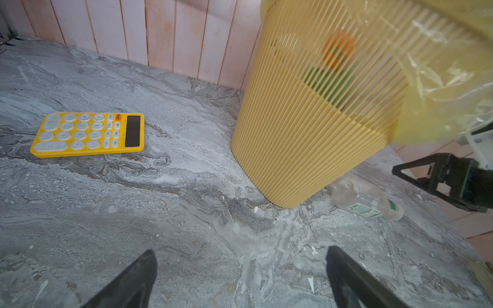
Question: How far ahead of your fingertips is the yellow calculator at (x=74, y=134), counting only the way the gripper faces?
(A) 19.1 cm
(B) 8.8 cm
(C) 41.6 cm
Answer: A

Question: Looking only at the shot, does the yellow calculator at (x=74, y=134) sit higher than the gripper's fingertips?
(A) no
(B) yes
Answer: B

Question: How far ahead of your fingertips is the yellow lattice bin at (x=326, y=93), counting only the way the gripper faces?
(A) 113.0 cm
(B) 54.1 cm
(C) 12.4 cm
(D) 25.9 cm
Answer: C

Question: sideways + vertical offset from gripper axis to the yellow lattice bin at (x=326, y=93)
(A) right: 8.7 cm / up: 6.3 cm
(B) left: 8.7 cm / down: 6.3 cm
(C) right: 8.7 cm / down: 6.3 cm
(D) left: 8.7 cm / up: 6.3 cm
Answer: A

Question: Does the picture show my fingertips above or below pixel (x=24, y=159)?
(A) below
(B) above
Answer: A

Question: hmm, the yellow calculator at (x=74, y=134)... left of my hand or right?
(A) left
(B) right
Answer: A

